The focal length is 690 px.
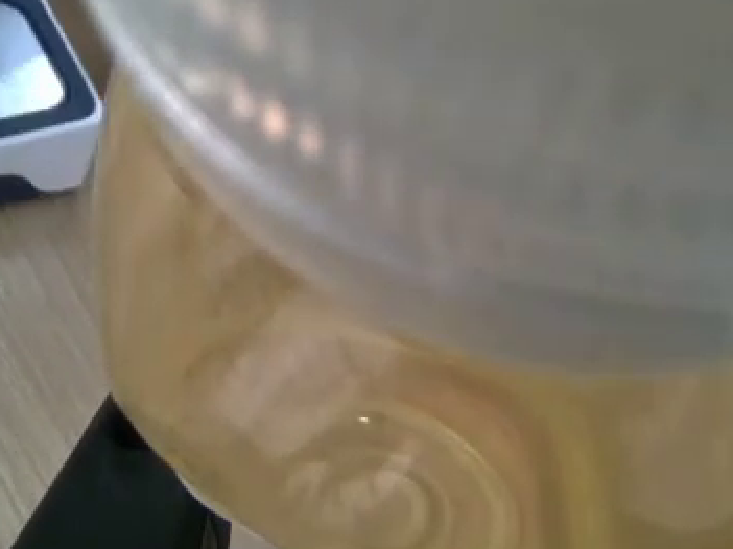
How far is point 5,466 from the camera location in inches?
12.20

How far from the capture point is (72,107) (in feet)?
1.104

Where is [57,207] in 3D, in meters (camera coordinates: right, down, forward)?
(-0.174, -0.038, 0.383)

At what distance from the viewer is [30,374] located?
0.334 m

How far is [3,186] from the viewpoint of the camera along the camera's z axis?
1.119 ft

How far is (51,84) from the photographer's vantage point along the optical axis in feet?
1.104

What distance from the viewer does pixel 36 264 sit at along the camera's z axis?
361 millimetres

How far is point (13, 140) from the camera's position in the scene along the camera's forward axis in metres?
0.316

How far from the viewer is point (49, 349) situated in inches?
13.58

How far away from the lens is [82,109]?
335 millimetres
